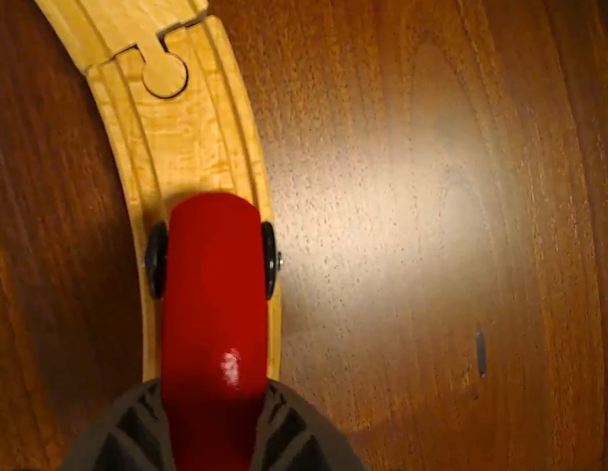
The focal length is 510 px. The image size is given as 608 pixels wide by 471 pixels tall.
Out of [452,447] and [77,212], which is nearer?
[77,212]

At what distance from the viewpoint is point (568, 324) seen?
0.184m

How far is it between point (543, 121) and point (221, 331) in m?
0.133

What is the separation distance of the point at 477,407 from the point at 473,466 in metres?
0.023

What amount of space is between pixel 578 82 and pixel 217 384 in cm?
15.9

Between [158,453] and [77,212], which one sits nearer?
[158,453]

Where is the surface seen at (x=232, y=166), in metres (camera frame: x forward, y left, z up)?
(0.138, 0.019, 0.019)

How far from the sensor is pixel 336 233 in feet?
0.522

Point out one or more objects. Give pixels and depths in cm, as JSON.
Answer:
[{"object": "small red train", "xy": [211, 290], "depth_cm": 10.7}]

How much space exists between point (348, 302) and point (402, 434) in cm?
5.1

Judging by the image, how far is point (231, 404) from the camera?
10.5 cm

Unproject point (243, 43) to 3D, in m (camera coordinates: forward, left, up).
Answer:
(0.147, 0.017, 0.057)

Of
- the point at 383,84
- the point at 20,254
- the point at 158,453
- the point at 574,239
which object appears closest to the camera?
the point at 158,453

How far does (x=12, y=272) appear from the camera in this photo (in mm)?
135

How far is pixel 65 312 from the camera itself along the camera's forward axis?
0.140 m

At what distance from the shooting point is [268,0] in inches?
5.83

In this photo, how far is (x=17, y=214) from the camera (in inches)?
5.30

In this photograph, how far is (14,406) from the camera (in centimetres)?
13.8
